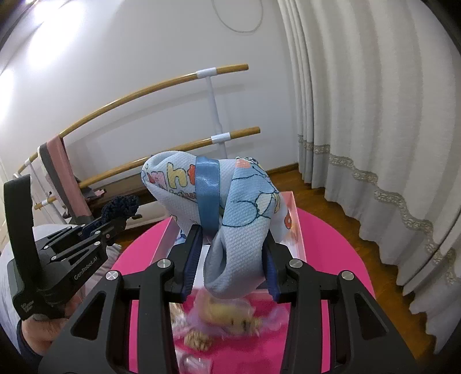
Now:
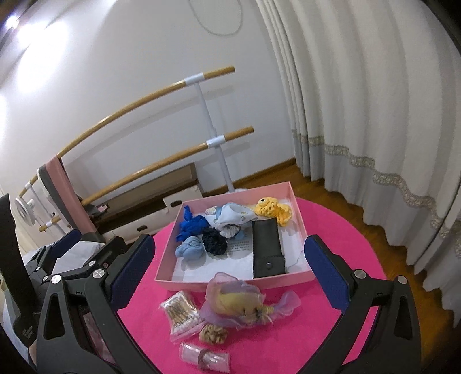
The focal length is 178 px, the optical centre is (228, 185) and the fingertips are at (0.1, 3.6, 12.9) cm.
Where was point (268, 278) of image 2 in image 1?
[260, 293]
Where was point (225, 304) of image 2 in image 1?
[213, 313]
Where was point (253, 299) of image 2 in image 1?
[243, 311]
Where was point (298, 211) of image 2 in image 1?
[298, 221]
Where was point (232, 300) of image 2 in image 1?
[221, 310]
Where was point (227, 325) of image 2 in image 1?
[213, 333]
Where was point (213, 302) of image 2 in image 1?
[202, 309]
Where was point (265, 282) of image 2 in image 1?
[256, 296]
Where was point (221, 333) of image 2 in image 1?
[206, 341]
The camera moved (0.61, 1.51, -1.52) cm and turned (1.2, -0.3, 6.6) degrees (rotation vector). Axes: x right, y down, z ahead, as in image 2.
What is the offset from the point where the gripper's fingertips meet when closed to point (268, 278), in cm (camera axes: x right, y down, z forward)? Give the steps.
Match in image 1: (260, 293)
Lens distortion: too large to triangulate
Estimated depth ≈ 24.6 cm
Right of the camera ≈ 6.2 cm
Down from the camera ≈ 14.6 cm
Offset = (right, down, depth) - fingertips = (6.2, 14.6, 24.6) - (0.1, 3.6, 12.9) = (6.1, 11.0, 11.7) cm
Would closing now pinch that exact spot? no
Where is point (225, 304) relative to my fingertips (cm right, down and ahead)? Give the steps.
Match in image 1: (213, 313)
Lens distortion: too large to triangulate
Estimated depth ≈ 20.8 cm
Right of the camera ≈ -0.5 cm
Down from the camera ≈ 16.5 cm
Offset = (right, down, depth) - fingertips = (-0.5, 16.5, 20.8) - (0.1, 3.6, 12.9) = (-0.6, 12.9, 7.9) cm
Would closing now pinch that exact spot? no
